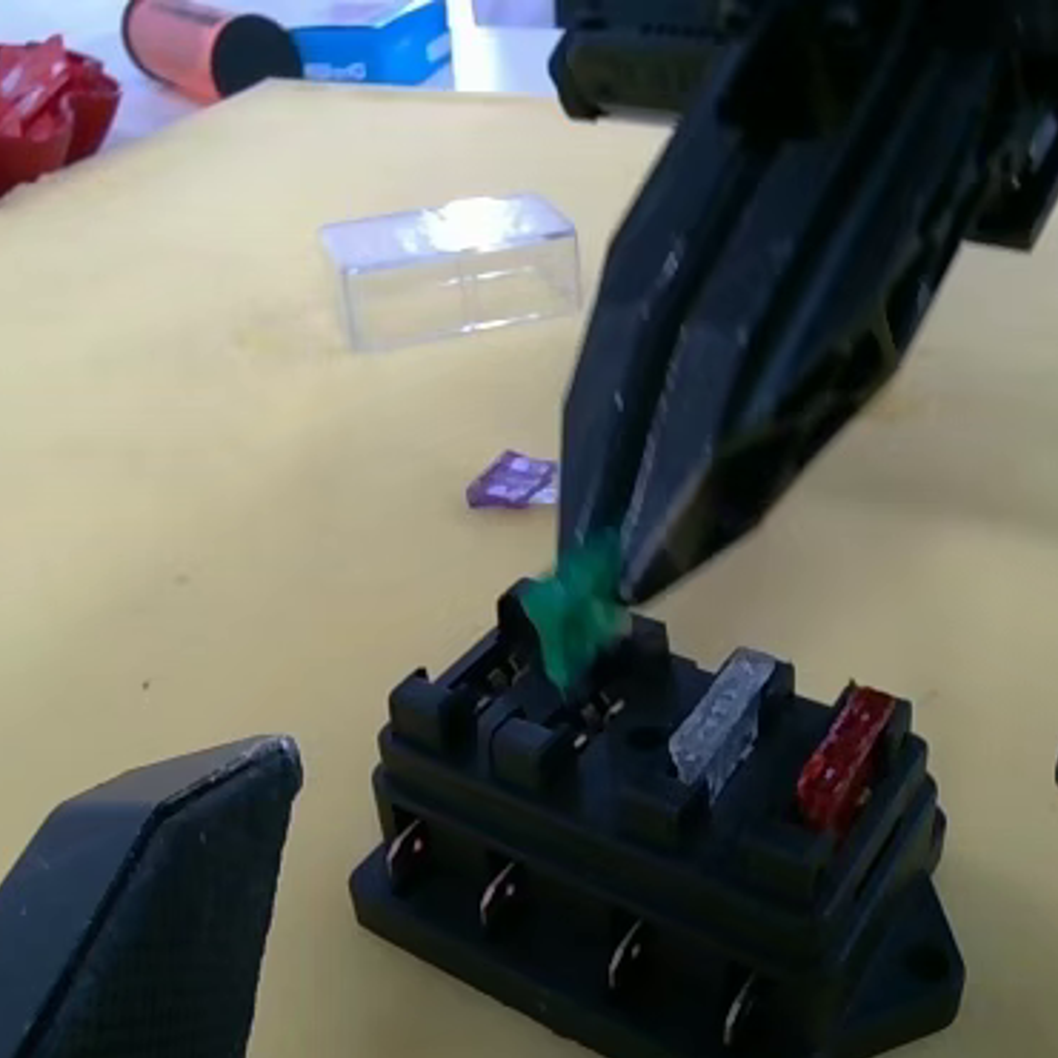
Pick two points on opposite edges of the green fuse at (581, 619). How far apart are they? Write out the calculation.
Actual size ≈ 1.1 cm
Endpoints: (535, 637), (623, 603)
Size in pixels = sqrt((623 - 535)^2 + (637 - 603)^2) = 94 px
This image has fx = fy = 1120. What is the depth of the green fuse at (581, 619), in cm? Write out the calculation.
Distance from the camera = focal length * actual size / size in pixels = 1120 * 1.1 / 94 = 13.1 cm
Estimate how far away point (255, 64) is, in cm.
53.4
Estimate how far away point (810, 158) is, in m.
0.120
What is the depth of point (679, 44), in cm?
15.2
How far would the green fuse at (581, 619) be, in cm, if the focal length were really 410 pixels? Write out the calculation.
Distance from the camera = focal length * actual size / size in pixels = 410 * 1.1 / 94 = 4.8 cm
